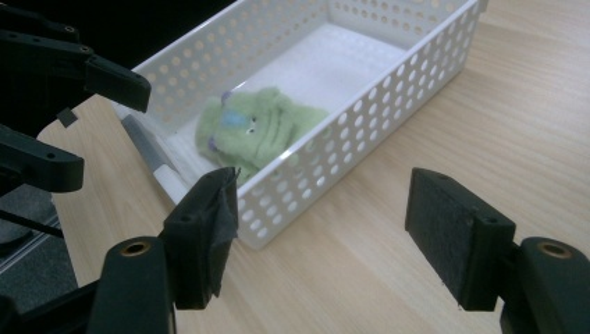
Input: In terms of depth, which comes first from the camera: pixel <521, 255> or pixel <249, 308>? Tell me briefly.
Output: Pixel <521, 255> is nearer the lens.
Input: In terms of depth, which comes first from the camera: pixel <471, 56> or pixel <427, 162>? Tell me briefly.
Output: Pixel <427, 162> is nearer the lens.
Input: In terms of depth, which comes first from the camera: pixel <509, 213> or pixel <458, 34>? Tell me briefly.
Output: Pixel <509, 213> is nearer the lens.
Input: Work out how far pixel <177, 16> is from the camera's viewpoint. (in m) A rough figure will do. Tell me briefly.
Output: I'd say 0.89 metres.
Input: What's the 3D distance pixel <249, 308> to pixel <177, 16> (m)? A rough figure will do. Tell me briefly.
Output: 0.92 metres or so.
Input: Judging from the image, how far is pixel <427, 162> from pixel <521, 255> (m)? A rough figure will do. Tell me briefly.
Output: It's about 0.19 metres.
